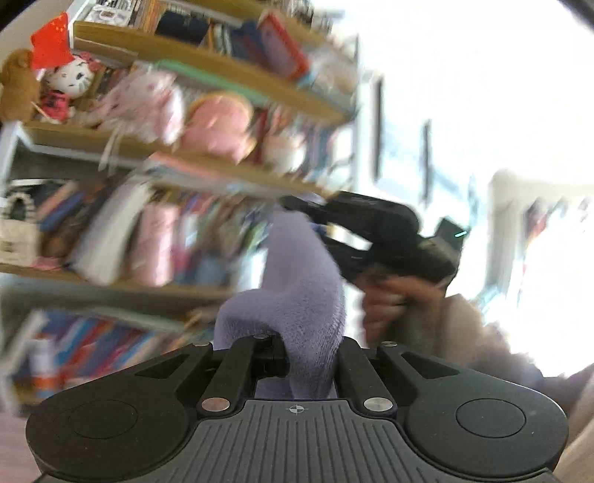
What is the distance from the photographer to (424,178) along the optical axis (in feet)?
6.785

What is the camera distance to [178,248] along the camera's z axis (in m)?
0.519

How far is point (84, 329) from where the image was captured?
462mm

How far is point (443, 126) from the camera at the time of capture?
2.091 meters

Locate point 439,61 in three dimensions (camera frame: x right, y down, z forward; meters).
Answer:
(1.247, -1.715, 1.756)

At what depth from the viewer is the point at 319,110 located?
0.727 metres

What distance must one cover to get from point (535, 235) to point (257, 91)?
10.112 feet

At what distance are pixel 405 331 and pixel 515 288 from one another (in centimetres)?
318.1

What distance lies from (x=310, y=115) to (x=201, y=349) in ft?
2.623

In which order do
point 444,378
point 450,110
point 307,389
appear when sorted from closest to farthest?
1. point 444,378
2. point 307,389
3. point 450,110

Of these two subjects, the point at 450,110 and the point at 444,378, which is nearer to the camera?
the point at 444,378

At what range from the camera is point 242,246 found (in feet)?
2.038

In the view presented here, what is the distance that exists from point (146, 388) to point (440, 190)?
8.450ft

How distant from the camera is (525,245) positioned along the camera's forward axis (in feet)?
7.534

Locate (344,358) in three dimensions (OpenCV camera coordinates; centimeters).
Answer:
(1.5, 3.3, 8.5)

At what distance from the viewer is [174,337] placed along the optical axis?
1.982 feet

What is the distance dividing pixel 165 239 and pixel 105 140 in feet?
0.762

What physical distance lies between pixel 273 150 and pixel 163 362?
606 millimetres

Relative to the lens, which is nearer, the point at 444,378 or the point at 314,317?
the point at 444,378

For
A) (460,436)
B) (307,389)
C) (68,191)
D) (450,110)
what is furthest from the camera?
(450,110)

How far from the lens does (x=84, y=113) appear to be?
15.17 inches

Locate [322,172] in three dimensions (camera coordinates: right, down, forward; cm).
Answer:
(7.2, -25.0, 80.1)

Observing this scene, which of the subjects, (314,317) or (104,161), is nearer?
(314,317)
